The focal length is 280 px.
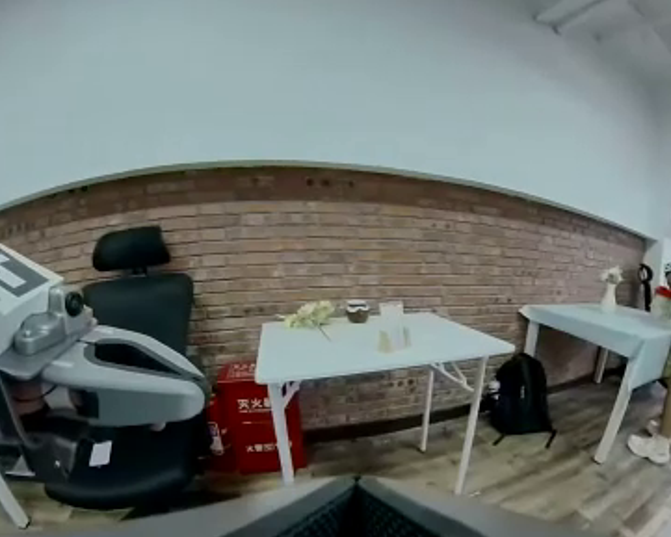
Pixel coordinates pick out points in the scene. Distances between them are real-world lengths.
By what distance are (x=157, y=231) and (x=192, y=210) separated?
185 millimetres

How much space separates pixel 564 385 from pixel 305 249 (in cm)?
231.4

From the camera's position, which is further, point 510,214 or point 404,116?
point 510,214

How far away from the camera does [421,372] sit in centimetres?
147.9

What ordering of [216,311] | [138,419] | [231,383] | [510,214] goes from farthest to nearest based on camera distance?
[510,214] → [216,311] → [231,383] → [138,419]

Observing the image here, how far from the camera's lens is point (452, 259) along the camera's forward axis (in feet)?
4.89

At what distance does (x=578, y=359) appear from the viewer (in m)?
1.80

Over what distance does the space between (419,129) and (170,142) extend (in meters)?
1.07

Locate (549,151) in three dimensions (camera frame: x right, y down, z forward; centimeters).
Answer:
(126.4, -79.4, 147.3)

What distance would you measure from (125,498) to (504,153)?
84.51 inches

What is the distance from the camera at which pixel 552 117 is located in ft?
4.84

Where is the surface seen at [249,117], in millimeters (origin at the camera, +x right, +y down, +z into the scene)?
(-354, -633, 1155)

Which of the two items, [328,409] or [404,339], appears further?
[328,409]

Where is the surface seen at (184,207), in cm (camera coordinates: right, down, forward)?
(-66.8, -29.5, 123.5)

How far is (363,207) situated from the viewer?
1.39 meters

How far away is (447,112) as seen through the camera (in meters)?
1.33

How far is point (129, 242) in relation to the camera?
1.08 metres

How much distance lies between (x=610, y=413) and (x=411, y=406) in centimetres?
159.8

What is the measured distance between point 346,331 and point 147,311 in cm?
80.9

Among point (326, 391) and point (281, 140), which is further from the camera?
point (326, 391)

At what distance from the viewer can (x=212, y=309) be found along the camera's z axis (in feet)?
4.15

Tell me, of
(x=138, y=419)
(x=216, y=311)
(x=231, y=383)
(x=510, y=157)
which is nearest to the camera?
(x=138, y=419)

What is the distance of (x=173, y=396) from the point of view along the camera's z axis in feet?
0.49
